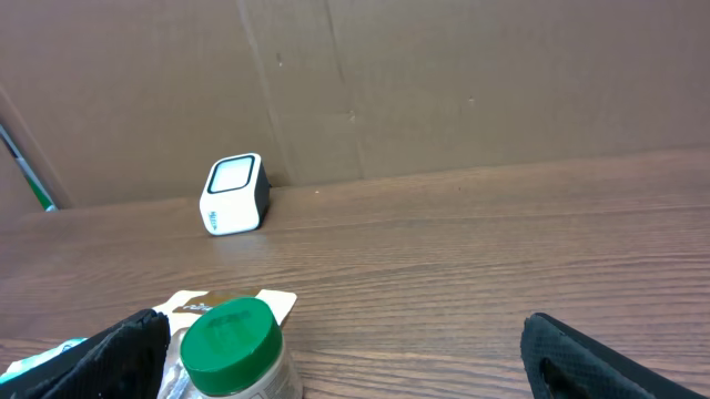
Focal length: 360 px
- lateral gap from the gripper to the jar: 0.070 meters left
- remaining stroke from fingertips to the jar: 0.085 meters
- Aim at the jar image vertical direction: down
